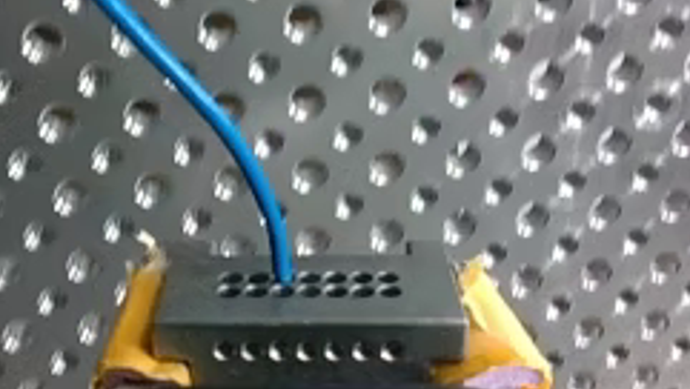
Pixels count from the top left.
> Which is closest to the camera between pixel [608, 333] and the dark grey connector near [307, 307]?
That would be the dark grey connector near [307, 307].
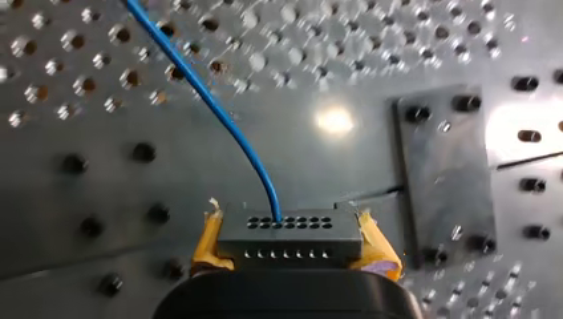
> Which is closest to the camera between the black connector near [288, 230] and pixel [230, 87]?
That would be the black connector near [288, 230].
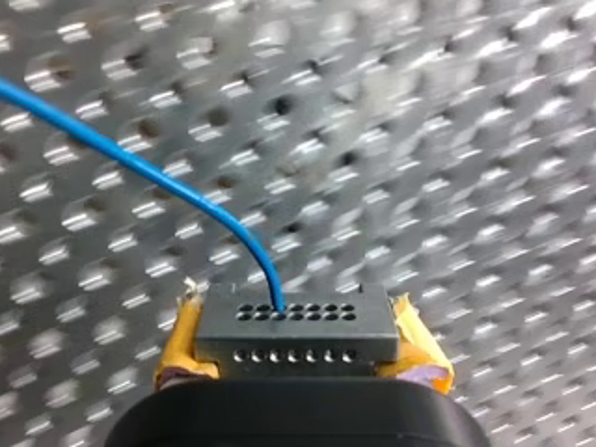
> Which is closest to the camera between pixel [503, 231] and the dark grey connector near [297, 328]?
That would be the dark grey connector near [297, 328].
